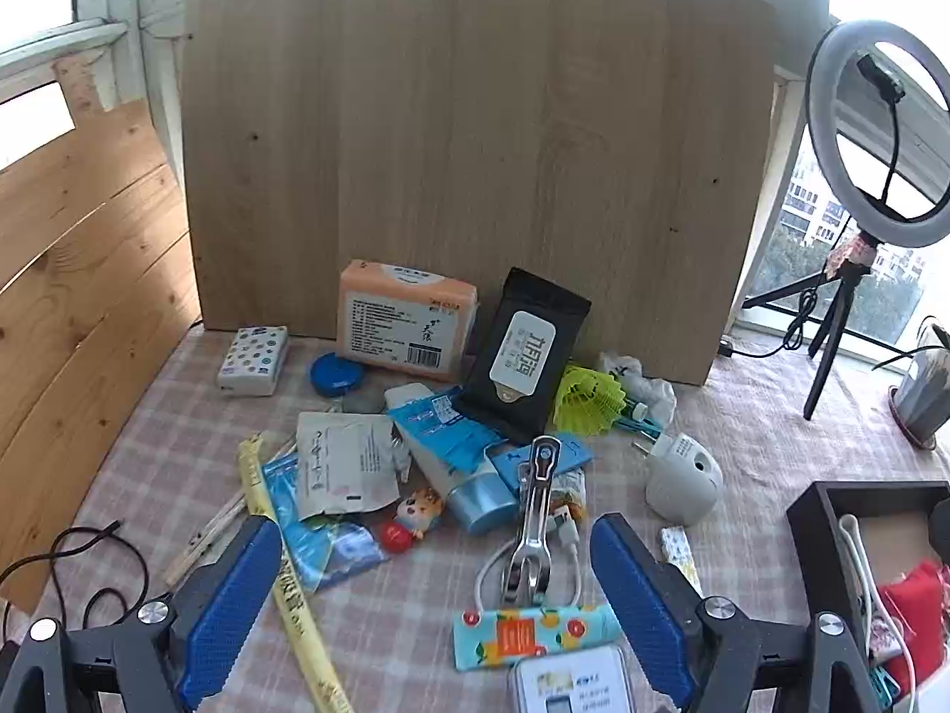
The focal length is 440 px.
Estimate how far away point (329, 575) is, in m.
0.26
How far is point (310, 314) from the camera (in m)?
0.40
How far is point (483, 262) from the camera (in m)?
0.33
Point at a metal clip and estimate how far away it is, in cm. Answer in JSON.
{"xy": [533, 520], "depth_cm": 25.9}
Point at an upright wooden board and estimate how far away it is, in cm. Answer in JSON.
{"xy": [472, 128], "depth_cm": 27.6}
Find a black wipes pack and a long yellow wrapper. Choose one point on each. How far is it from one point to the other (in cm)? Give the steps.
Black wipes pack: at (526, 356), depth ≈ 34.1 cm
Long yellow wrapper: at (303, 616), depth ≈ 22.6 cm
Offset in the image plane ≈ 21.9 cm
Depth offset = 34.1 - 22.6 = 11.5 cm
Distance = √(offset in the image plane² + depth offset²) = √(21.9² + 11.5²) = 24.7 cm
